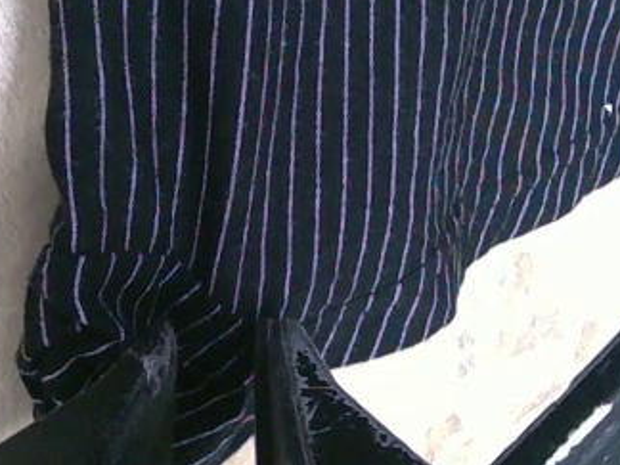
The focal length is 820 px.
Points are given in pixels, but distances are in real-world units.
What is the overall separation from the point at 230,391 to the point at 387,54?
2.74 inches

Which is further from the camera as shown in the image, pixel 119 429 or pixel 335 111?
pixel 335 111

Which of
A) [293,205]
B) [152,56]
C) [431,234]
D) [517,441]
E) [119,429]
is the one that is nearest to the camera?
[119,429]

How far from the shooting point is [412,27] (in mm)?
155

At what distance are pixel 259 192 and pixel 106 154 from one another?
0.097 ft

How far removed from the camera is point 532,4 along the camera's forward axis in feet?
0.565

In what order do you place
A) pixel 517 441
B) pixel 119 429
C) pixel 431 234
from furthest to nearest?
1. pixel 517 441
2. pixel 431 234
3. pixel 119 429

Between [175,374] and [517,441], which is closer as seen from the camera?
[175,374]

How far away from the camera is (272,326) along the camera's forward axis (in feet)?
0.466

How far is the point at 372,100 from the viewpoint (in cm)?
15.5

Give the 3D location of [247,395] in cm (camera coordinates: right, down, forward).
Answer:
(-1.2, 3.1, 15.7)

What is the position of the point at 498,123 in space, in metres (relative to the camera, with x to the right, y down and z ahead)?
(0.040, -0.023, 0.177)

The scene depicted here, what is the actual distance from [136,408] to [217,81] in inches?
2.33

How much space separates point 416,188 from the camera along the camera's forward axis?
0.166m

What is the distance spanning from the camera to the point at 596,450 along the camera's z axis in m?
0.253

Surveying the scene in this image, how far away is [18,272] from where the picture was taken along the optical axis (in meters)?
0.132

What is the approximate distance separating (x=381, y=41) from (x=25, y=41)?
0.214ft

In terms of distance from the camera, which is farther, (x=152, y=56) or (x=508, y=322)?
(x=508, y=322)

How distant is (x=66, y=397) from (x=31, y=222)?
0.098 feet

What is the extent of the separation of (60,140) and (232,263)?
0.126 ft

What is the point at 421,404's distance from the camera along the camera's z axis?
205mm

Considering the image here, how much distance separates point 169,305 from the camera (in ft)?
0.475

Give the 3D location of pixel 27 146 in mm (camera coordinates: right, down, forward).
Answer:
(-44, -13, 126)
